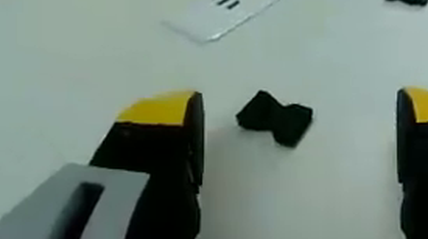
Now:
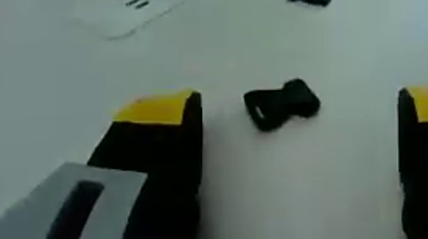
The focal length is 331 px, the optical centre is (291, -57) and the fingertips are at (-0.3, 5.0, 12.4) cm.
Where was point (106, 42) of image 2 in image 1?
[196, 46]
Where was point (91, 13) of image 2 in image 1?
[178, 14]
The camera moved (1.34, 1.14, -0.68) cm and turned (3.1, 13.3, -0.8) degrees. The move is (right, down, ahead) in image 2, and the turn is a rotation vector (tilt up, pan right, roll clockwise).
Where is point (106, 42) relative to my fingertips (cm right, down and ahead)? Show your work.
Same point in image 1: (196, 46)
Lens distortion: too large to triangulate
Depth by eye: about 17.3 cm
Right of the camera: about -11.3 cm
Down from the camera: about 6.1 cm
Offset = (right, down, depth) - fingertips = (-11.3, 6.1, 17.3) - (-0.3, 5.0, 12.4) = (-11.0, 1.1, 4.9) cm
Would closing now pinch that exact spot? no
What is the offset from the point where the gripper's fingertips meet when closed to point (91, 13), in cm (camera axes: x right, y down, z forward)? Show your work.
Same point in image 1: (178, 14)
Lens distortion: too large to triangulate
Depth by eye: about 20.6 cm
Right of the camera: about -14.7 cm
Down from the camera: about 5.1 cm
Offset = (right, down, depth) - fingertips = (-14.7, 5.1, 20.6) - (-0.3, 5.0, 12.4) = (-14.4, 0.1, 8.2) cm
Would closing now pinch that exact spot? no
